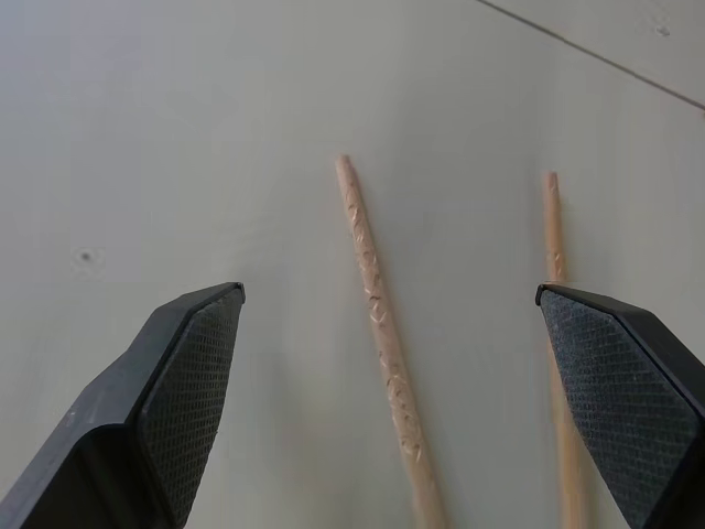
**How far does point (399, 313) sit from point (372, 427), in m?**
roughly 0.032 m

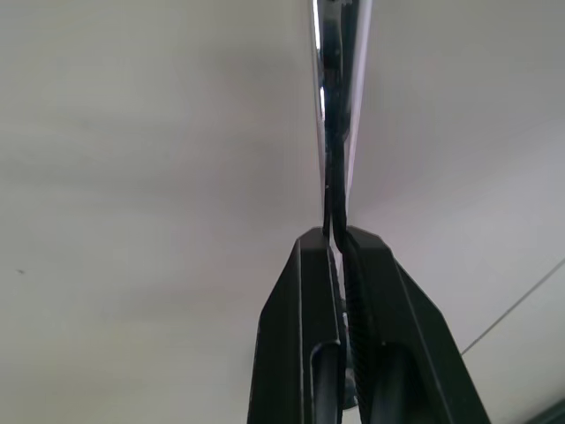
**How far does point (250, 177) sit from point (375, 238), in m?**
roughly 0.039 m

